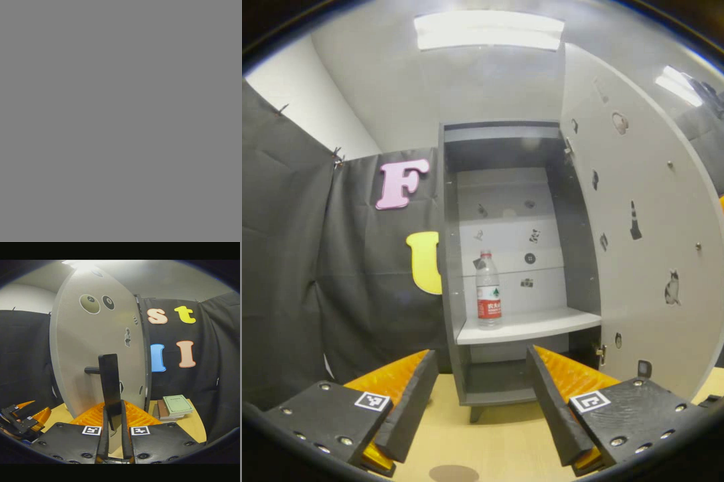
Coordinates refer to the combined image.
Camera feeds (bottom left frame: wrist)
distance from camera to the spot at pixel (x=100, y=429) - 0.071 m
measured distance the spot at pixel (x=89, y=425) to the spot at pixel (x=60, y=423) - 0.028 m
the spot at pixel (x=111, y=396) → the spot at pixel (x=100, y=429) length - 0.048 m
